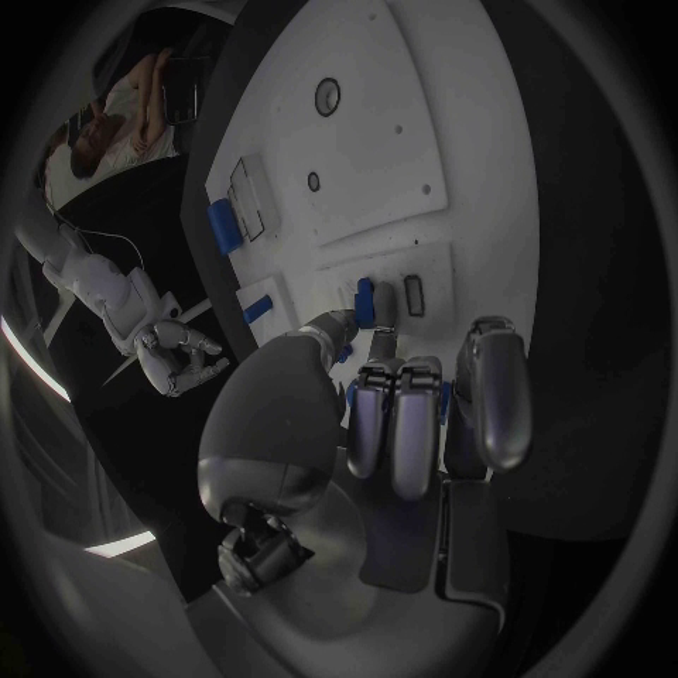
How far does the surface at (293,173) lie from the point of view of this shot? (Unit: cm) Approx. 13.0 cm
Could you estimate how far the surface at (423,252) is from the camera? (Unit: cm) Approx. 10.3 cm
Along the viewing direction, how far away is the surface at (197,341)? (Unit: cm) Approx. 29.7 cm
The surface at (191,177): less than 10 cm from camera? (Y/N) N
At what distance from the camera does the surface at (257,326) appear? (Unit: cm) Approx. 29.1 cm
Estimate depth: the surface at (476,154). (Unit: cm) Approx. 6.5 cm
Quick sanity check: the surface at (444,307) more than 5 cm out from the camera? (Y/N) Y
Taking depth into account, what's the distance between the surface at (197,341) and the surface at (476,154)? (Unit: cm) Approx. 42.2 cm
